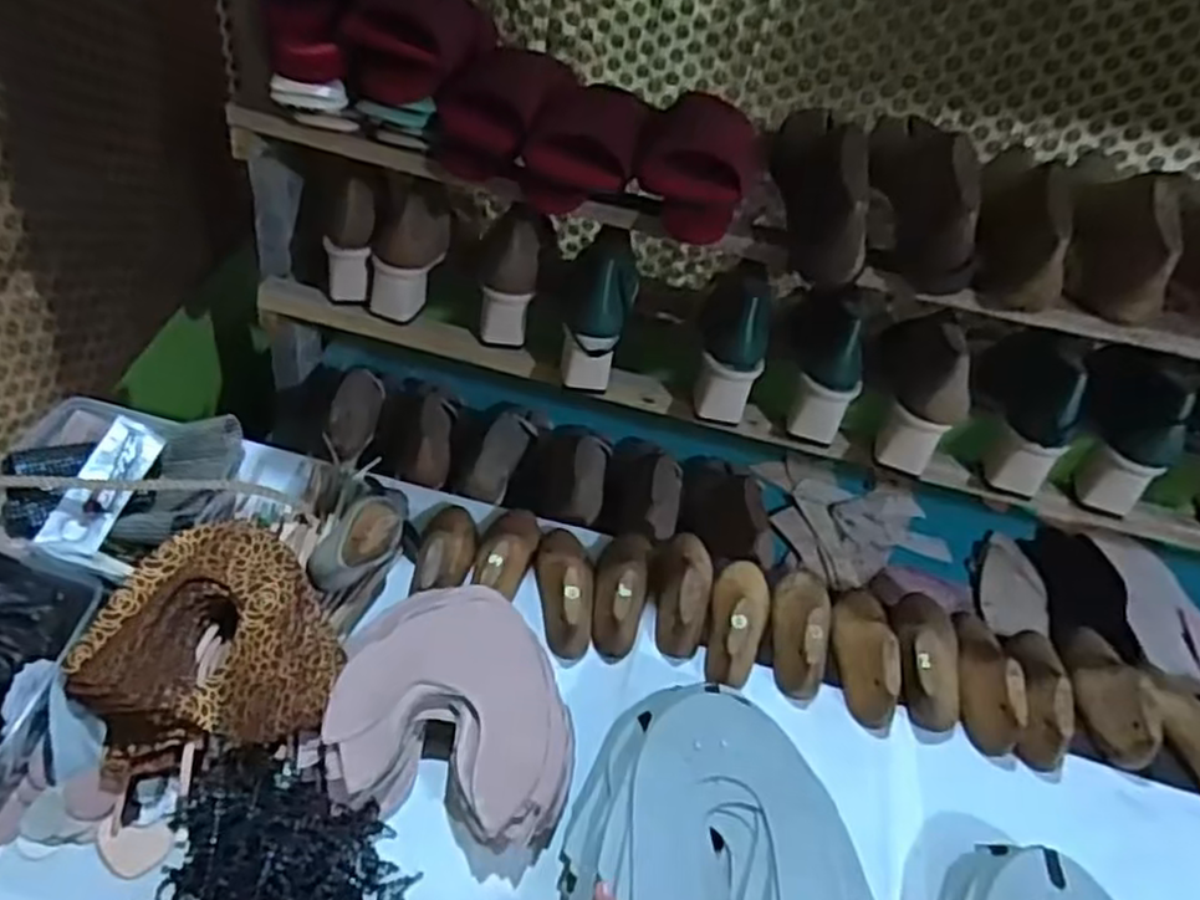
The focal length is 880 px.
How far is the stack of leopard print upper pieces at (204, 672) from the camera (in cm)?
68.6
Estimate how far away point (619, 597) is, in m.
0.796
